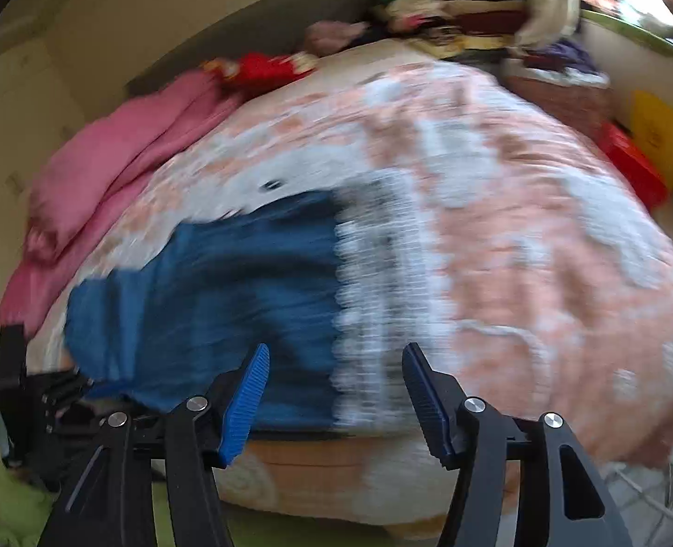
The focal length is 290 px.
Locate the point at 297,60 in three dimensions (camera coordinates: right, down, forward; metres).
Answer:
(-0.152, -0.835, 0.883)

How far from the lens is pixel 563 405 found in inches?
4.36

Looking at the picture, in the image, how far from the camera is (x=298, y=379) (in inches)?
6.70

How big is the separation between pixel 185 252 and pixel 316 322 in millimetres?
205

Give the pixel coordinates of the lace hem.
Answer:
(375, 297)

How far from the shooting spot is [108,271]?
0.415 meters

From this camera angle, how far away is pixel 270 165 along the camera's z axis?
0.396 metres

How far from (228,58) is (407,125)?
2.018 m

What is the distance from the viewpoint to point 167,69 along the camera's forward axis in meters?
1.550

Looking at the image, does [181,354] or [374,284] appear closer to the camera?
[374,284]

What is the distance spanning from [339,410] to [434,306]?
0.085 metres

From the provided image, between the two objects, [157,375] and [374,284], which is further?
[157,375]

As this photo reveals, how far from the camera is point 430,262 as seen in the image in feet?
0.610

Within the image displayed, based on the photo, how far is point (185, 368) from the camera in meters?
0.209

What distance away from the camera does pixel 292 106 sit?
1.937 feet

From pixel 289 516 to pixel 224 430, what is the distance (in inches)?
7.59

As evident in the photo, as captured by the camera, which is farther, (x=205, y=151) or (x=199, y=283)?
(x=205, y=151)

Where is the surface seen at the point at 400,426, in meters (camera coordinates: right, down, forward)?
(0.035, 0.083, 0.136)
